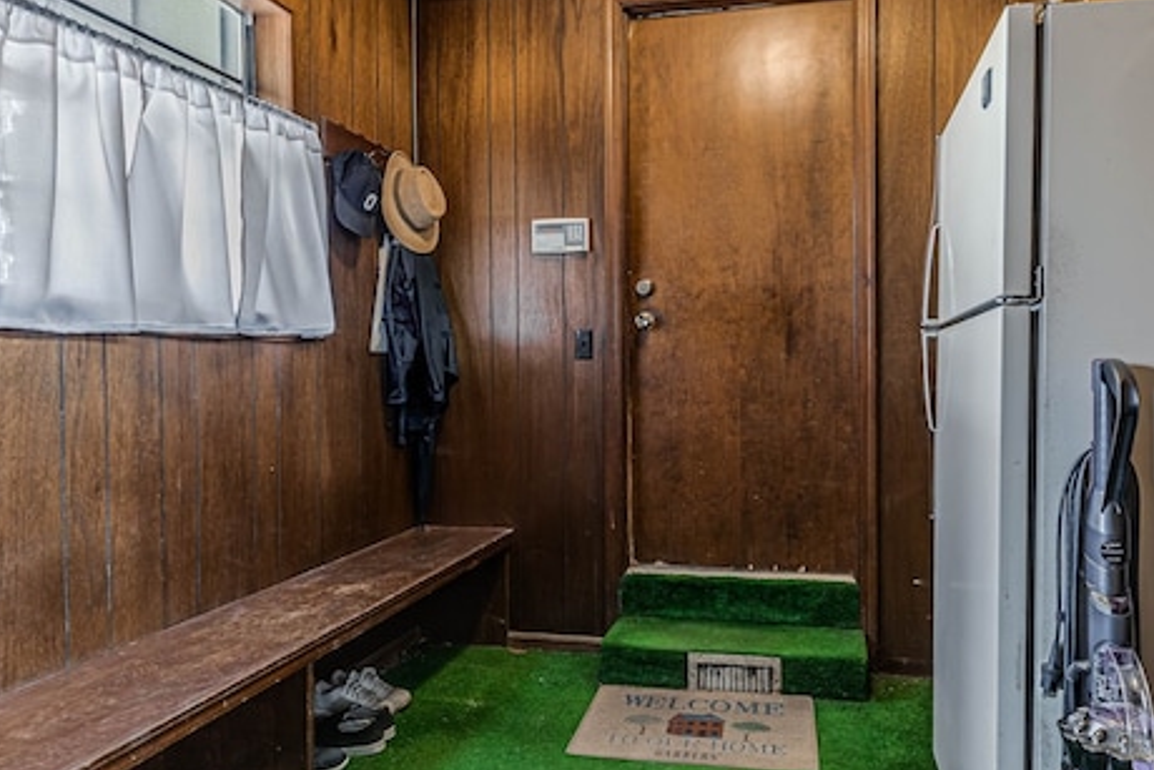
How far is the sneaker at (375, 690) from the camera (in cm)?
263.9
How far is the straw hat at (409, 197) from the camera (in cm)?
300.8
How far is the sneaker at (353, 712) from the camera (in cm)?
248.4
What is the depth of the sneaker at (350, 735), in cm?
241.4
